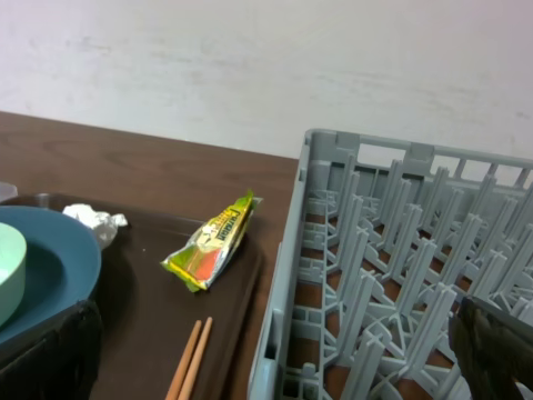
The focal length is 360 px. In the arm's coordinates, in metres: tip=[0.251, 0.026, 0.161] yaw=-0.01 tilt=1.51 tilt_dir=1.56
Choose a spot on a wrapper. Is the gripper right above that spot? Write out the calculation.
Wrapper: at (210, 241)
Where the gripper would land: below the picture
Offset right in the picture ≈ -0.054 m
Offset up in the picture ≈ 0.238 m
Picture right, in the arm's axes = (cos(yaw), sin(yaw)) = (cos(-0.01), sin(-0.01)) = (1.000, -0.010)
Picture up, in the arm's axes = (-sin(yaw), cos(yaw)) = (0.010, 1.000)
Move = offset right · picture right + offset up · picture up = -0.054 · (1.000, -0.010) + 0.238 · (0.010, 1.000) = (-0.052, 0.239) m
New position = tip + move = (0.251, 0.026) + (-0.052, 0.239) = (0.199, 0.265) m
Length of the move = √((-0.052)² + 0.239²) = 0.245 m
Lined up (within 0.02 m)? 0.245 ≥ 0.02, so no
